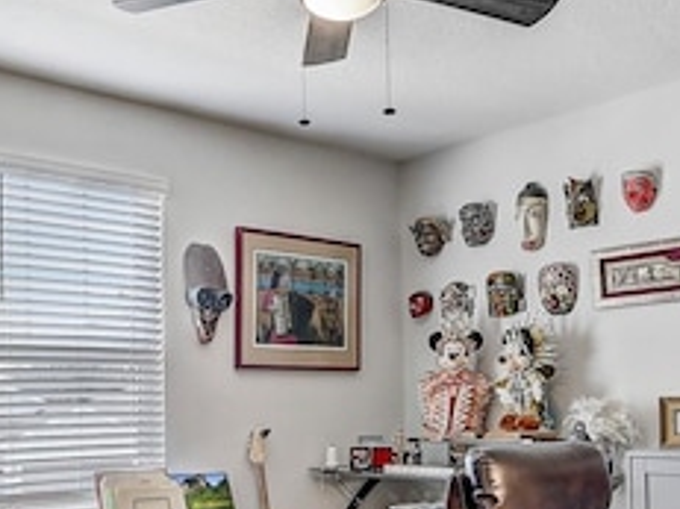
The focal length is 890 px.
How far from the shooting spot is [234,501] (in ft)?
14.6

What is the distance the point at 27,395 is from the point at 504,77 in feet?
8.55

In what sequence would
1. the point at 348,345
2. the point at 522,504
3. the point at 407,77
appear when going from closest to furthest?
the point at 522,504 < the point at 407,77 < the point at 348,345

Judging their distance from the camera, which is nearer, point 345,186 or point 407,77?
point 407,77

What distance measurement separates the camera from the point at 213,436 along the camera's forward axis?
449 centimetres

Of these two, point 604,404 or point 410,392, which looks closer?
point 604,404

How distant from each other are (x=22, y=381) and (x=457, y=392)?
232 centimetres

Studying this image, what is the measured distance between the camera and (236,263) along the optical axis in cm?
474

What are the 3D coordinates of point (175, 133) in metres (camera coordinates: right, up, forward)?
(-0.84, 0.59, 4.59)

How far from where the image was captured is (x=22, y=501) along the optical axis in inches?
148

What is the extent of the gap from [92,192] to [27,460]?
128cm

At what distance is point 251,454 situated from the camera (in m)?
4.58

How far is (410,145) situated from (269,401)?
1.73 m

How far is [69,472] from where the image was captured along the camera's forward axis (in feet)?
12.9

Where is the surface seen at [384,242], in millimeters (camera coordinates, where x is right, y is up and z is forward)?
(261, 48, 5530)

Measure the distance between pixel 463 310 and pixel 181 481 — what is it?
1.91 m

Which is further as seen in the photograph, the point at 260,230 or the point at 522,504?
the point at 260,230

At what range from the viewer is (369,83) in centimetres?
427

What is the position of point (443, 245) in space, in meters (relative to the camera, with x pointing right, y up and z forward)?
(0.60, 0.03, 5.36)

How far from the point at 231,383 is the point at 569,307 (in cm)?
180

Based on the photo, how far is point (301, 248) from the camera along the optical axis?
16.5 feet

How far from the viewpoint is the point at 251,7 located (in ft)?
11.2

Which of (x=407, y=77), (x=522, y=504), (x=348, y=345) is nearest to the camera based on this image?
(x=522, y=504)
